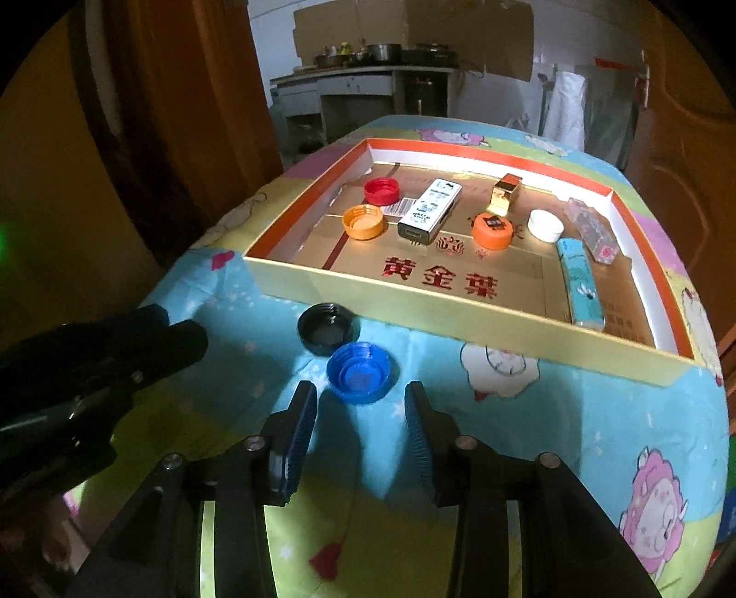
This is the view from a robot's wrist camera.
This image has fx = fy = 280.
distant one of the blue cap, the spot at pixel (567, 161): spot at pixel (567, 161)
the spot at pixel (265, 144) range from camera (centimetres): 28.2
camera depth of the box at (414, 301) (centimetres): 13.5
